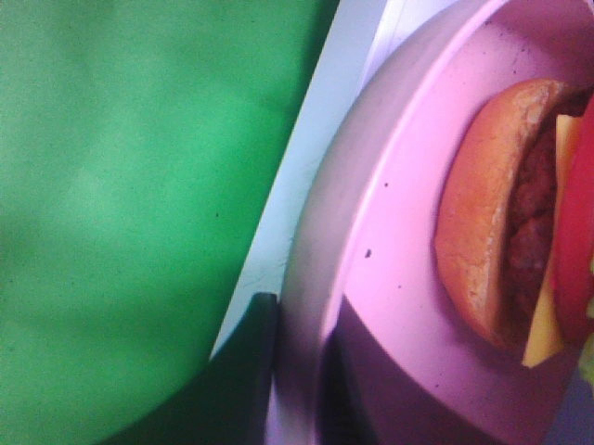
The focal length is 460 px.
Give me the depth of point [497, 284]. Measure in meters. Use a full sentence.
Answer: In this image, the depth of point [497, 284] is roughly 0.162 m.
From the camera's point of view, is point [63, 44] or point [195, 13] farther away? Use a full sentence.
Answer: Comparing point [63, 44] and point [195, 13], the more distant object is point [195, 13].
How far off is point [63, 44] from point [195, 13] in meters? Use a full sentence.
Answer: The actual distance between point [195, 13] and point [63, 44] is close to 0.047 m.
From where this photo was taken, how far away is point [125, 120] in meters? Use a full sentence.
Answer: Point [125, 120] sits 0.159 m from the camera.
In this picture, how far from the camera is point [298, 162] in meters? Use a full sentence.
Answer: Point [298, 162] lies at roughly 0.167 m from the camera.
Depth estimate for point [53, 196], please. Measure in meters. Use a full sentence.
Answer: The camera is separated from point [53, 196] by 0.148 m.
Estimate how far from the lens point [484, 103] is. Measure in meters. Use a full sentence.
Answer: The range from the camera to point [484, 103] is 0.169 m.
